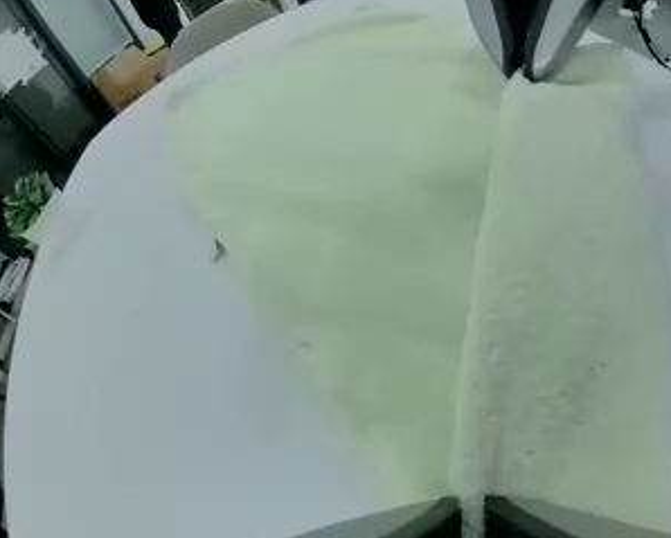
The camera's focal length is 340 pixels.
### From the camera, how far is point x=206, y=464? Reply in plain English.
Judging by eye, point x=206, y=464 is 15.4 cm from the camera.

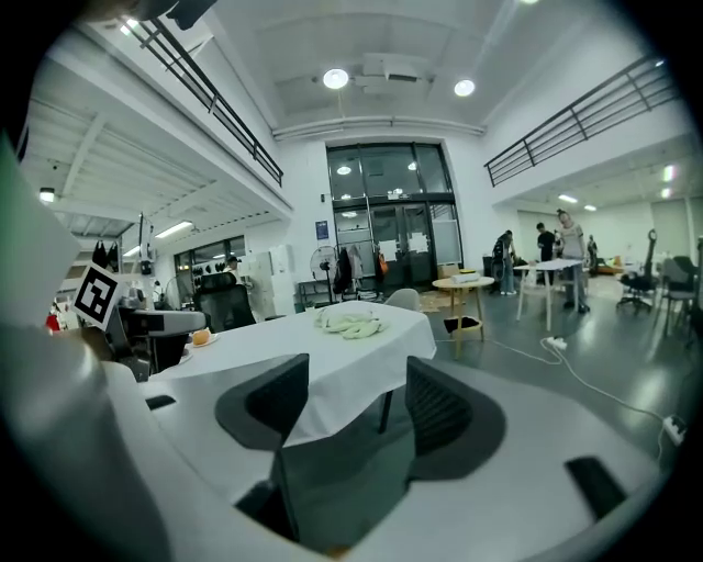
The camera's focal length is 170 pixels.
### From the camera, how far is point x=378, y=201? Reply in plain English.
Judging by eye, point x=378, y=201 is 399.9 cm from the camera.

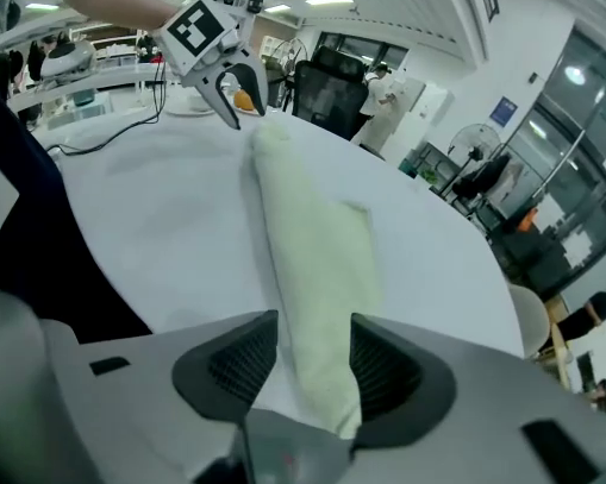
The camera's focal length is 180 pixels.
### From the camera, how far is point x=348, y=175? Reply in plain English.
Judging by eye, point x=348, y=175 is 39.1 cm from the camera.

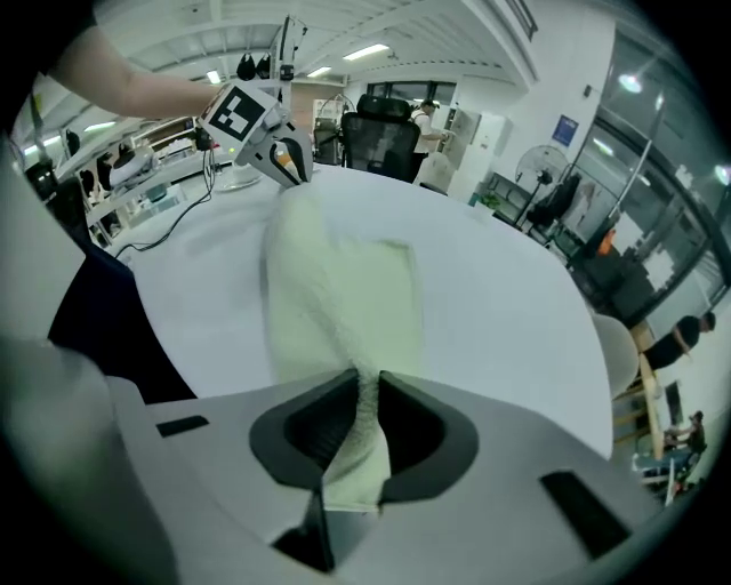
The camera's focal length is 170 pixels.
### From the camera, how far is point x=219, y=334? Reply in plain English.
Judging by eye, point x=219, y=334 is 14.9 cm from the camera.

